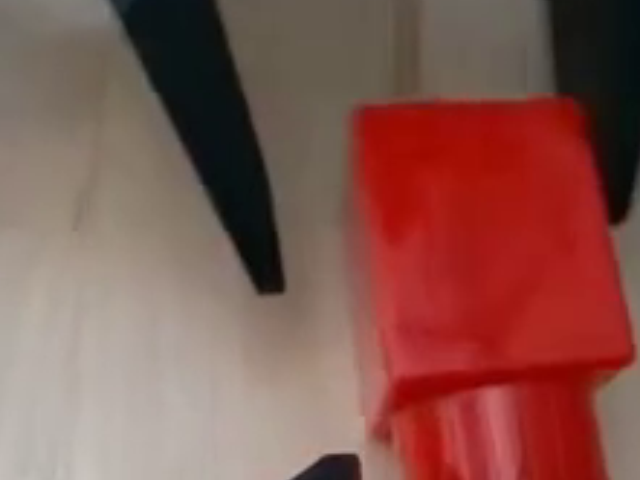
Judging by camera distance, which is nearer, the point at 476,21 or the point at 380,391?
the point at 380,391

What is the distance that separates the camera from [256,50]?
161 millimetres

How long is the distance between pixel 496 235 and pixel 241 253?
32 mm

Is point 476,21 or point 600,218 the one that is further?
point 476,21

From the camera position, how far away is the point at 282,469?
0.13 m

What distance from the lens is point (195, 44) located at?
113 mm

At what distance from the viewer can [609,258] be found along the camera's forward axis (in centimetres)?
11.4

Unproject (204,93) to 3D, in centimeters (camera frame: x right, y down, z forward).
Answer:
(-1.3, -1.7, 11.5)

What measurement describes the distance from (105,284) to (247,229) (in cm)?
3.3

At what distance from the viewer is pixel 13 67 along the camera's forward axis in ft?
0.52

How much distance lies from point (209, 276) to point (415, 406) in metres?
0.04

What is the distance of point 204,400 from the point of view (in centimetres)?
13.6

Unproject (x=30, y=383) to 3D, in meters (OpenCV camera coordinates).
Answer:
(-0.040, 0.021, 0.137)

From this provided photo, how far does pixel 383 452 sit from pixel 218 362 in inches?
1.08

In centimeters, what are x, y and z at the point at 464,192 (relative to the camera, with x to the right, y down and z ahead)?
(1.8, -0.6, 11.6)

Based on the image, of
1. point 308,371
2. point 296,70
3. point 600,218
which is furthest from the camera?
point 296,70

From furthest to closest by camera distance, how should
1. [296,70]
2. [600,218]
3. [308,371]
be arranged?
[296,70] > [308,371] > [600,218]

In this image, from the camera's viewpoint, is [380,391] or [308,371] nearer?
[380,391]

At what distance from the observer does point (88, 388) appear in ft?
0.45

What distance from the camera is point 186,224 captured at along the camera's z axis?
0.485ft

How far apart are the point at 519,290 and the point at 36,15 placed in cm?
9.5

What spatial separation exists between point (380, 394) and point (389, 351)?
12 millimetres

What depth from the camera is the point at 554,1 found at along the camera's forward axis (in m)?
0.14
